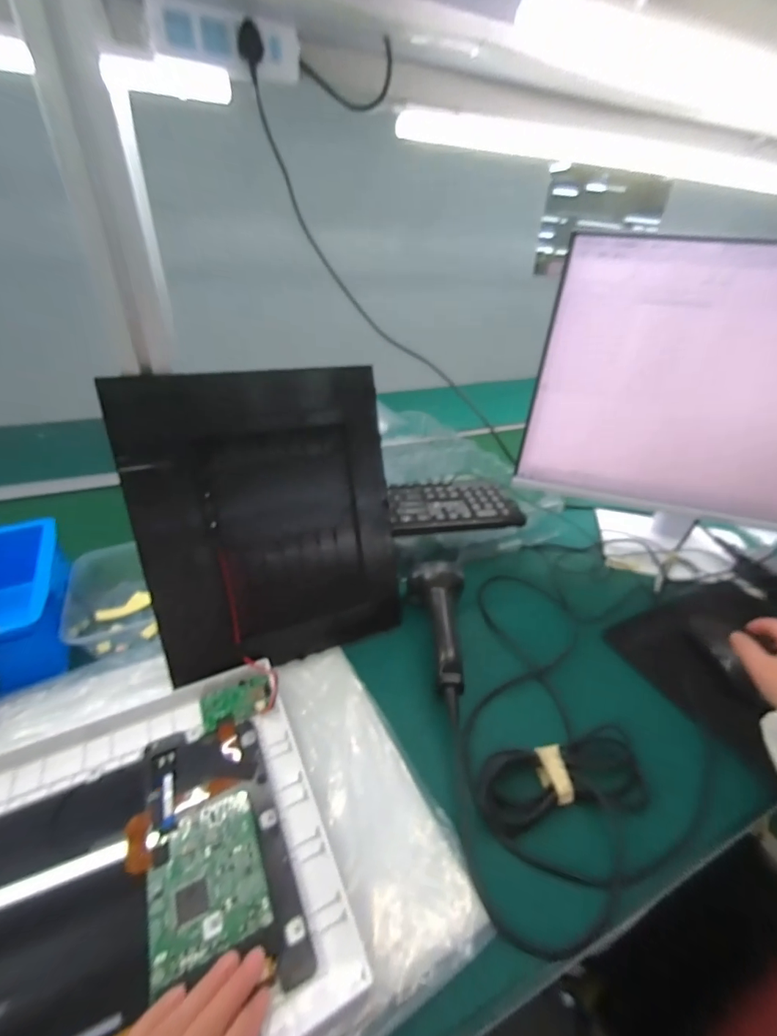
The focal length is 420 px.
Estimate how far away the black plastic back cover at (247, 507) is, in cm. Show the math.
Edges: (220, 372), (283, 664)
Physical size ≈ 30.3 cm
Apparent size = √((283 − 220)² + (664 − 372)²) = 299 px
Distance from the camera = focal length × physical size / apparent size = 420 × 30.3 / 299 = 42.6 cm
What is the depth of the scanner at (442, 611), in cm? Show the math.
Edges: (440, 561), (441, 693)
Physical size ≈ 14.9 cm
Apparent size = √((441 − 440)² + (693 − 561)²) = 132 px
Distance from the camera = focal length × physical size / apparent size = 420 × 14.9 / 132 = 47.4 cm
